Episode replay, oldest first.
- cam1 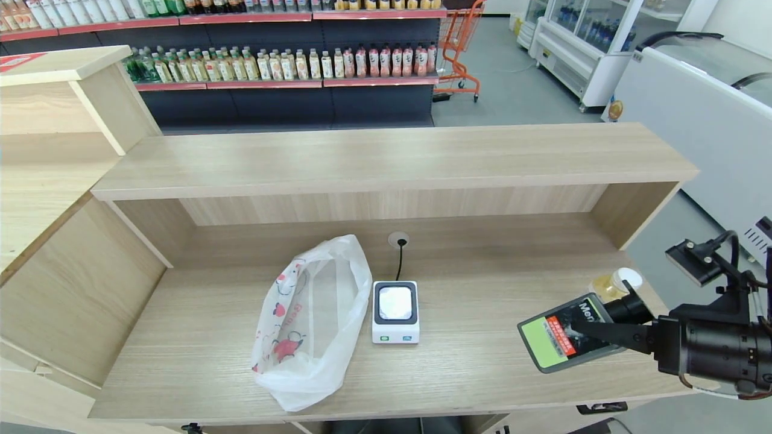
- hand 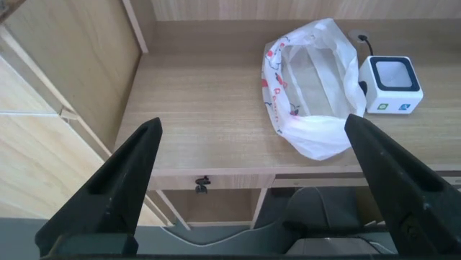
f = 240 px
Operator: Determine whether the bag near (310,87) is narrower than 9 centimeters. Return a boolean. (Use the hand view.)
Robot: false
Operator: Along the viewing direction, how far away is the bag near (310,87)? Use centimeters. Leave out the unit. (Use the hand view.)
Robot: 55.4
